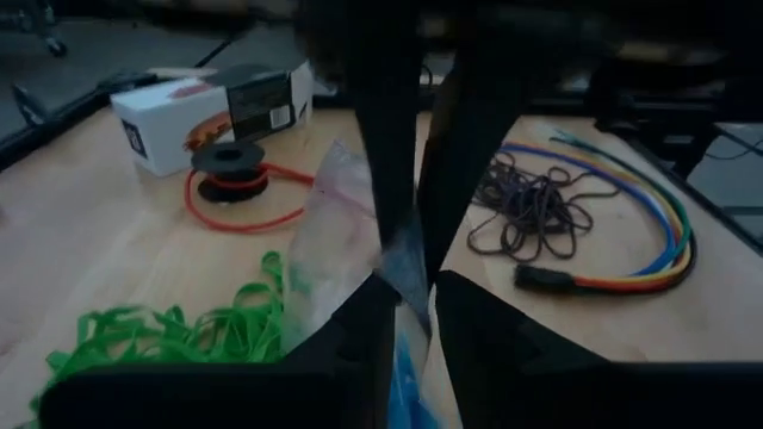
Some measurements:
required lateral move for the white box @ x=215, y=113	Left.
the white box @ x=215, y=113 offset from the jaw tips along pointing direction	33 cm.
